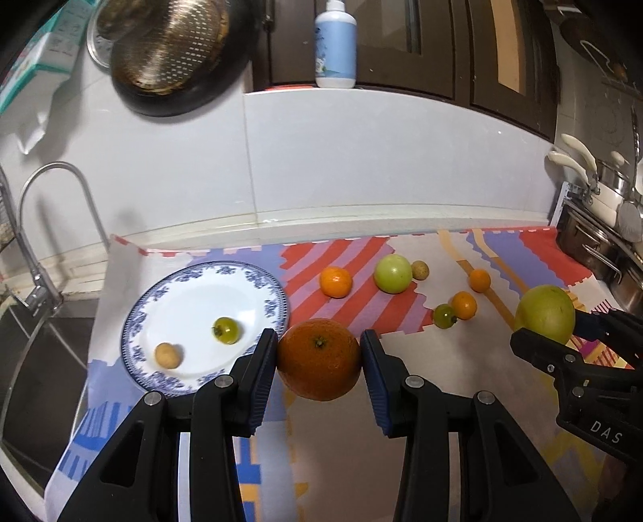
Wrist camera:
Edge to edge, the orange near column 336, row 281 spans 39 mm.
The camera is separated from the small tan fruit near column 418, row 267 by 318 mm.
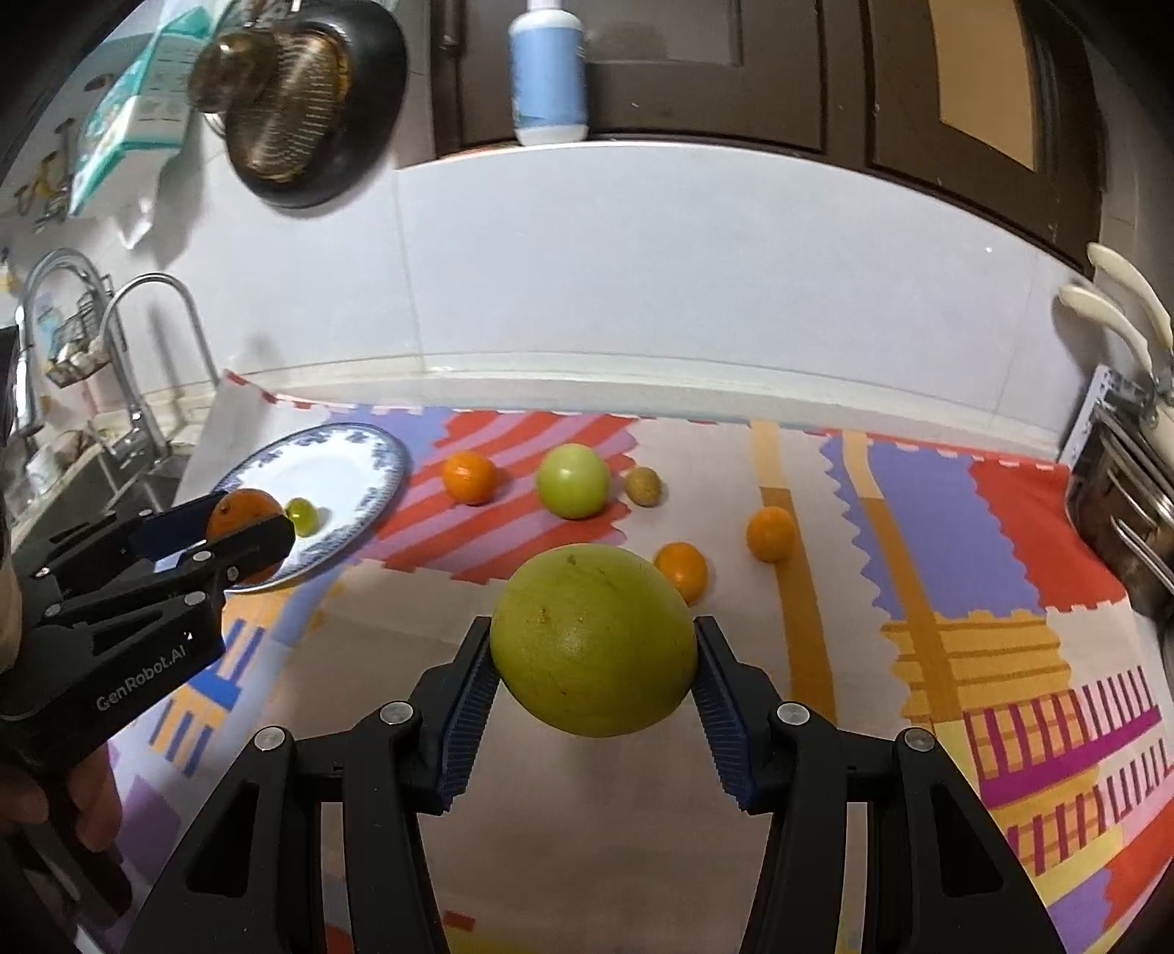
Edge to edge, the large yellow-green fruit near column 593, row 641 spans 47 mm.
The camera is separated from the green apple-like fruit near column 572, row 481 by 289 mm.
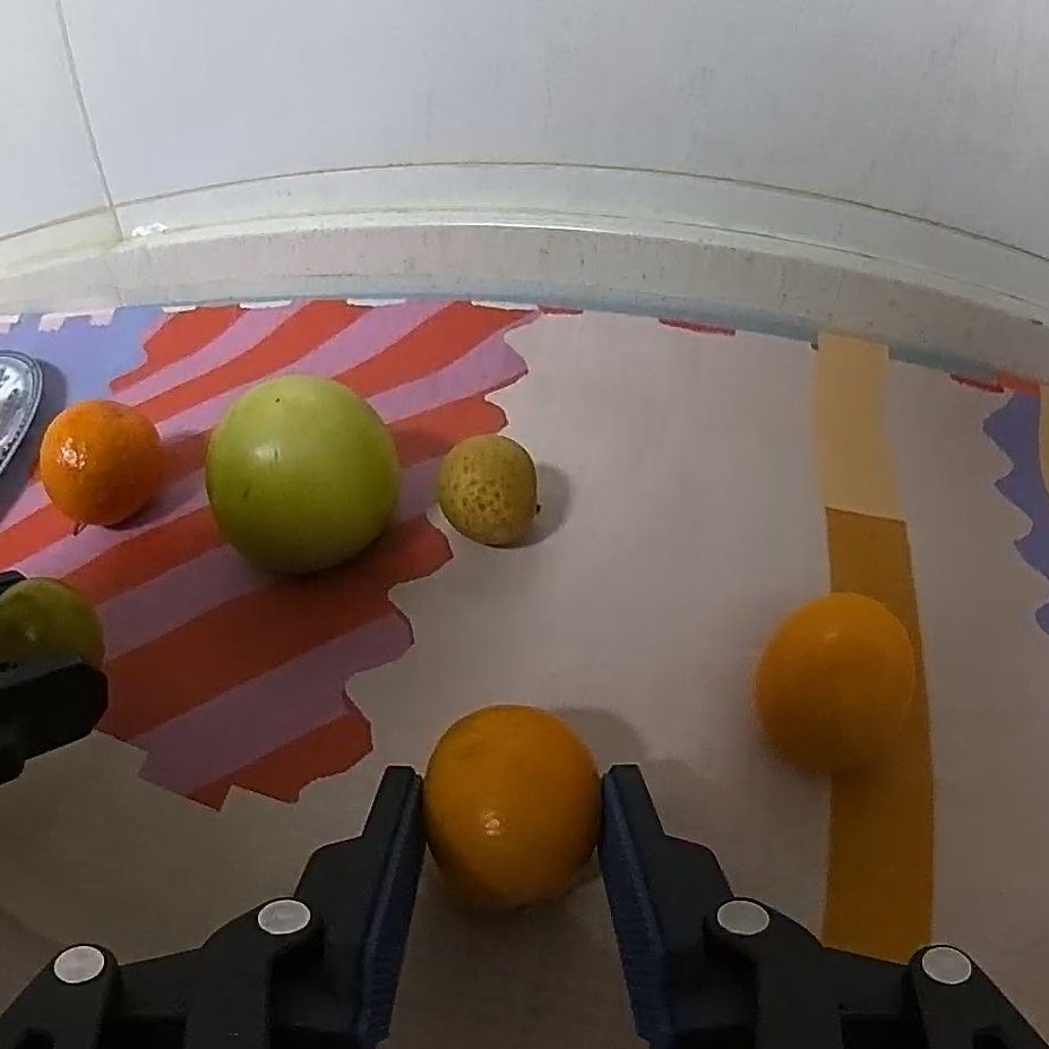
Edge to edge, the small yellow fruit near column 484, row 481 spans 24 mm.
The camera is separated from the large orange near column 836, row 670 by 118 mm.
